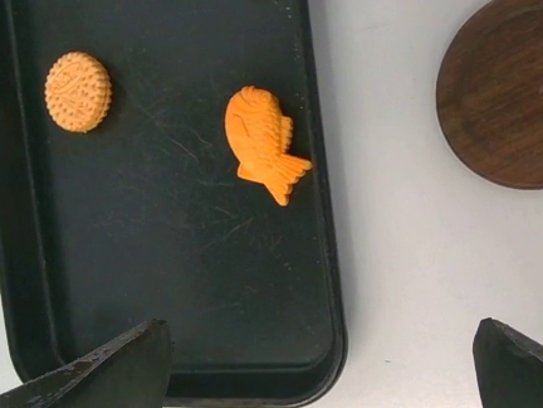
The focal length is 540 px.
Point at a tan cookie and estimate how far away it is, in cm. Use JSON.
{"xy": [78, 91], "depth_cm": 33.1}
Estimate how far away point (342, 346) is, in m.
0.273
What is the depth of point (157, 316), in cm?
33.8
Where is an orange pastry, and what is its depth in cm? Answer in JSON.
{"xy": [259, 129], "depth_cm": 28.1}
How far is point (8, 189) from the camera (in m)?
0.358
